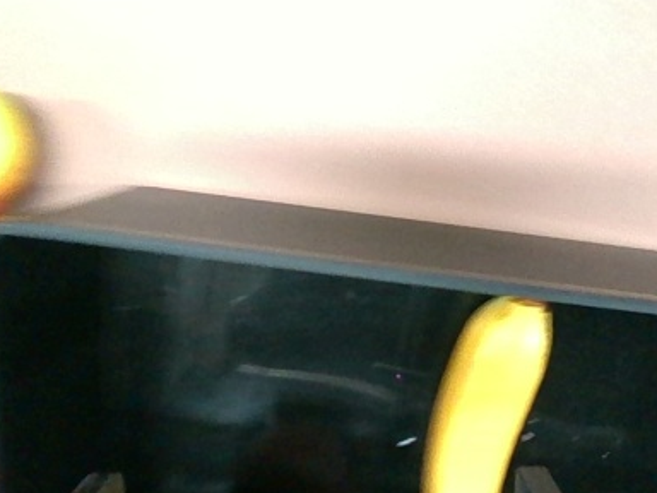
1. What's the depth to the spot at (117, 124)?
approx. 11.9 inches
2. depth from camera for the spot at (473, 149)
approx. 11.5 inches
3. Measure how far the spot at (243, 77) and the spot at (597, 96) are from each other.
approx. 6.1 inches
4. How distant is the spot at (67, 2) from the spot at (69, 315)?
approx. 5.2 inches
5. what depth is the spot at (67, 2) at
approx. 11.3 inches
